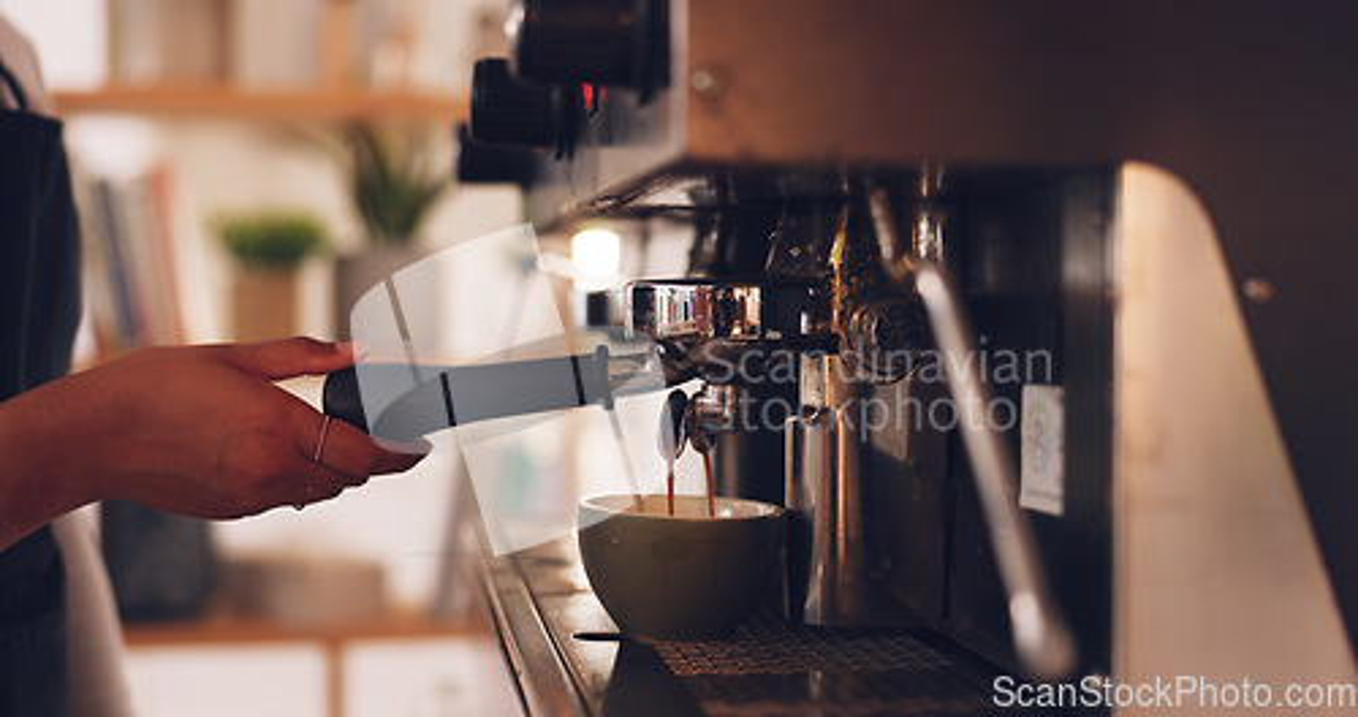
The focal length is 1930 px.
camera depth of the potted plant located at (387, 210) (feet) = 6.6
